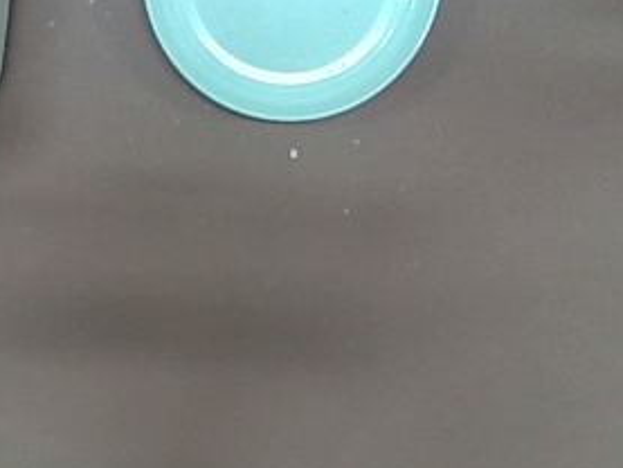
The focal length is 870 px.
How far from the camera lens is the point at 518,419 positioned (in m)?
0.710

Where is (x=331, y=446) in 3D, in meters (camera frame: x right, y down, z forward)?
(0.014, 0.166, 0.700)

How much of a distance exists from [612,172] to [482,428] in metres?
0.220

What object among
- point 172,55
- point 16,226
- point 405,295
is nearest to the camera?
point 172,55

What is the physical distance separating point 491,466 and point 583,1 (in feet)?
1.188

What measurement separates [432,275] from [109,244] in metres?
0.241

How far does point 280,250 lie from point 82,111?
176mm

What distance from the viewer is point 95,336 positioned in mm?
649

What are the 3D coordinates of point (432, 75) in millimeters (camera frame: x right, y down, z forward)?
(84, -112, 620)

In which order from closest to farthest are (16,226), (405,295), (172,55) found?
(172,55)
(16,226)
(405,295)

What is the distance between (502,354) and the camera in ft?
2.268

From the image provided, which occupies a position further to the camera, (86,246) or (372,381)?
(372,381)

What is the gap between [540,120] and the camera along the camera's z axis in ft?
2.099

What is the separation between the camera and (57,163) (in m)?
0.607

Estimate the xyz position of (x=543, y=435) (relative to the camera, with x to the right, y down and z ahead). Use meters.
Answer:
(0.178, 0.156, 0.717)

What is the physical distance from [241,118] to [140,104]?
72 mm

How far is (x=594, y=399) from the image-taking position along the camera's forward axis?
0.712 m

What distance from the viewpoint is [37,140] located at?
0.600 meters

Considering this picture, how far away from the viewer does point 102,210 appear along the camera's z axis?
621 mm

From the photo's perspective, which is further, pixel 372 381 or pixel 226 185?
pixel 372 381

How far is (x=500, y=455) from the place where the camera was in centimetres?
71.8

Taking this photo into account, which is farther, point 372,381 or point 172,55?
point 372,381

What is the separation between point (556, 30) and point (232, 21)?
0.226 meters
